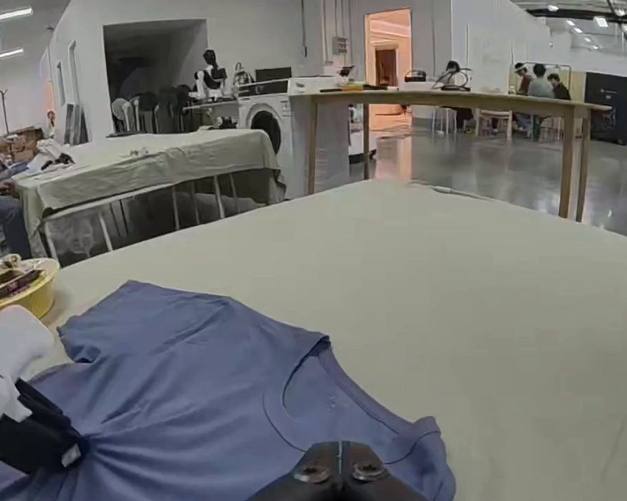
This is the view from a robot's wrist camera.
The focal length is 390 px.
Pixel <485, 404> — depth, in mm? 334 millimetres
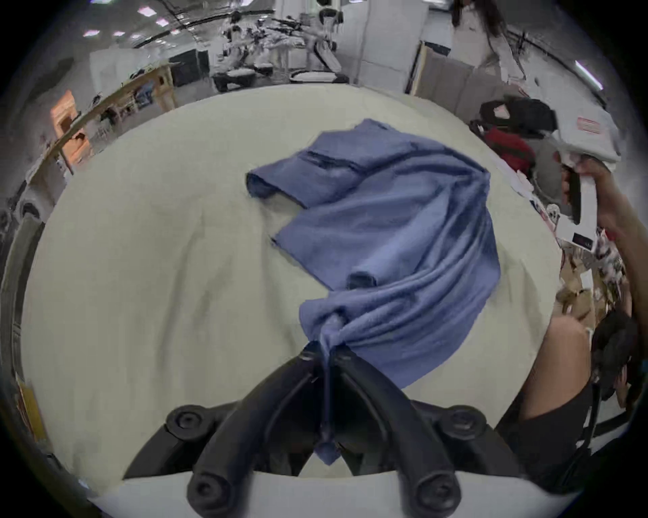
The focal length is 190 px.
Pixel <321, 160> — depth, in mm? 206 millimetres
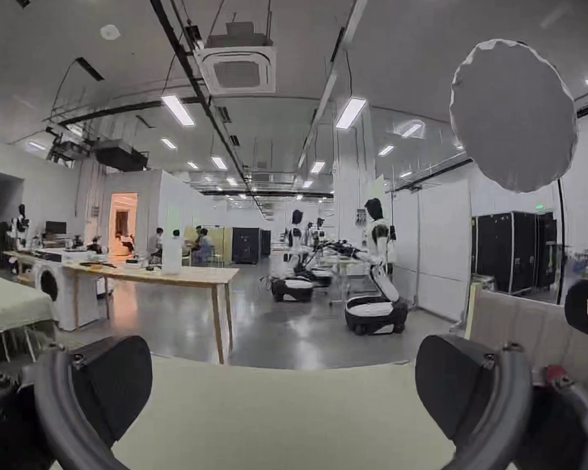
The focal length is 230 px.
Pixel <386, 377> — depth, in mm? 897 millimetres
